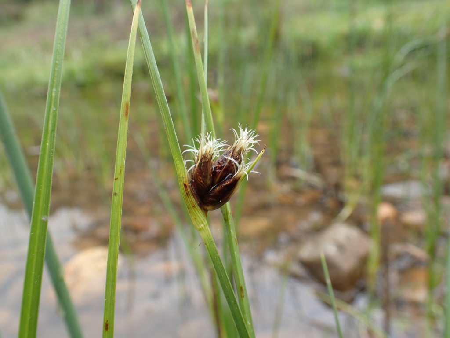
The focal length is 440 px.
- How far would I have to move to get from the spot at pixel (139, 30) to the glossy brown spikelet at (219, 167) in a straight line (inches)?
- 0.8 inches
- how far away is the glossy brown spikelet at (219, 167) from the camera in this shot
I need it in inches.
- 2.3 inches
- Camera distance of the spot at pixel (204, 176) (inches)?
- 2.3 inches
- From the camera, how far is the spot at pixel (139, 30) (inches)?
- 2.1 inches
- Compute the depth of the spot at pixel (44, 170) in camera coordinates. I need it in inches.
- 2.0 inches
